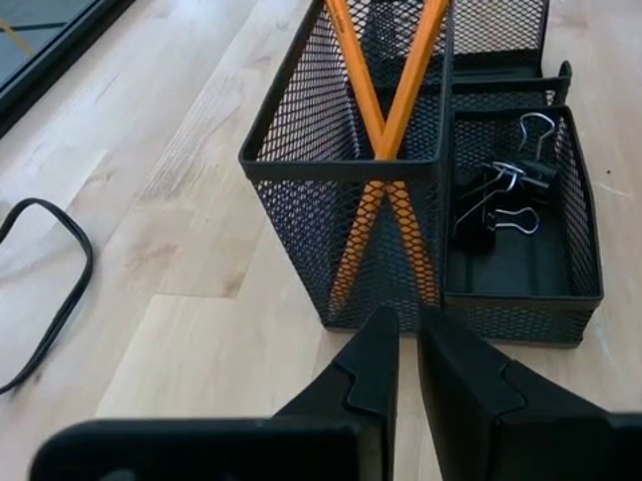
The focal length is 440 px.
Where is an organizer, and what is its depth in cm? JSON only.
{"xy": [324, 142], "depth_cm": 16.4}
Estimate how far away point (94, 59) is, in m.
0.398
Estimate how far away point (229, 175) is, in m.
0.267
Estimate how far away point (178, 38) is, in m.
0.394
